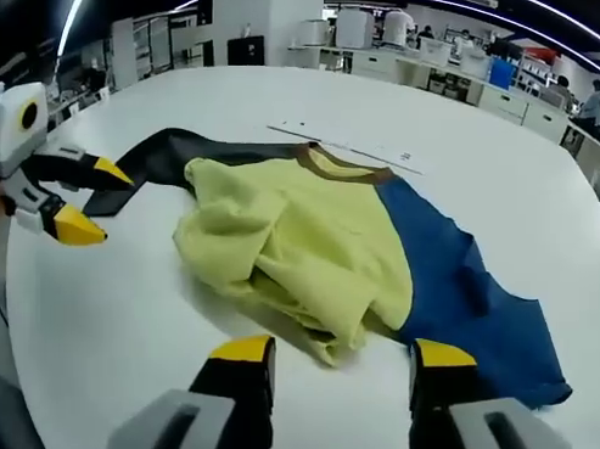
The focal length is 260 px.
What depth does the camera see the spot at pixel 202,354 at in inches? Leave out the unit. 6
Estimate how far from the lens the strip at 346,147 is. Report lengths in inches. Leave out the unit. 15
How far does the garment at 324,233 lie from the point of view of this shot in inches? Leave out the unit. 8
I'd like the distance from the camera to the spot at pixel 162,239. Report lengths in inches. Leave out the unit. 10
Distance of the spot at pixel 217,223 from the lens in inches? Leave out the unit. 7
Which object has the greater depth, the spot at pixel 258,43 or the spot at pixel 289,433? spot at pixel 258,43
